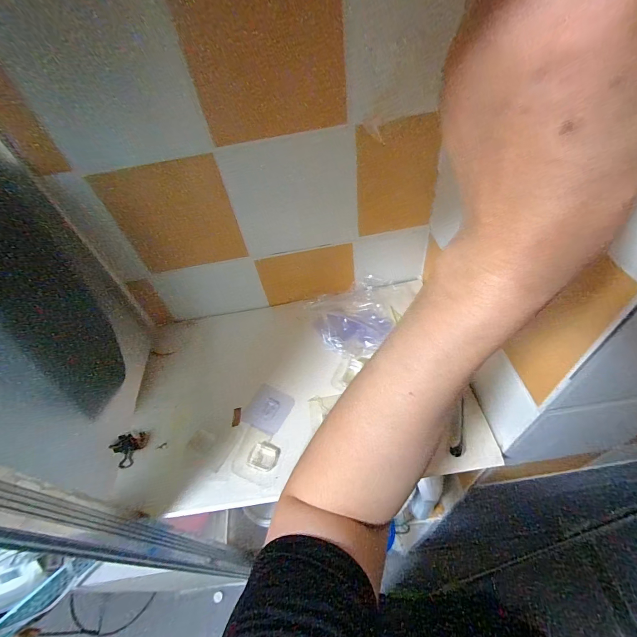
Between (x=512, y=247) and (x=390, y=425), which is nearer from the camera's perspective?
(x=512, y=247)

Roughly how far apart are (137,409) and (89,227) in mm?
248

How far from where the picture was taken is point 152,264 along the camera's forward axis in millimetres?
479

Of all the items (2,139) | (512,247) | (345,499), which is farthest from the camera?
(2,139)

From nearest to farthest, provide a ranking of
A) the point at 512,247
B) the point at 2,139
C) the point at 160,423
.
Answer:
1. the point at 512,247
2. the point at 2,139
3. the point at 160,423

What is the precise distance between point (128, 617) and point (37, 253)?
1.36 meters

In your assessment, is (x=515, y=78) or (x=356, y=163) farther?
(x=356, y=163)

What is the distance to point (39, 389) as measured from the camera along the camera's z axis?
0.980 ft

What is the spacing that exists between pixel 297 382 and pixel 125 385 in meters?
0.23

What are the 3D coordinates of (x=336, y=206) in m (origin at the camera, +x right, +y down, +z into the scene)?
(0.024, -0.150, 0.438)

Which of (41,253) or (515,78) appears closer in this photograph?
(515,78)

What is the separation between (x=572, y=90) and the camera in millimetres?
98

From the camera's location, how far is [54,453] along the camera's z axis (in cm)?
31.4

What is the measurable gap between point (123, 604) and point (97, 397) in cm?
117.7

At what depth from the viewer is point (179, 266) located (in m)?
0.51

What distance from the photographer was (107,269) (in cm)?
45.1

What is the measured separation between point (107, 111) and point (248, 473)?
1.589ft

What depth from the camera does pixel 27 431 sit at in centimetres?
27.6

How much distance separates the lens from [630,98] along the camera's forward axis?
3.82 inches

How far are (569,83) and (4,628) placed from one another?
99.7 cm

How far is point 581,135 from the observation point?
103 millimetres

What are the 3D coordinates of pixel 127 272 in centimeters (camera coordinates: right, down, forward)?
(-28.1, -6.8, 48.2)

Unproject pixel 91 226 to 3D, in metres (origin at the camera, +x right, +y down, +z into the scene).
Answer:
(-0.299, -0.120, 0.431)
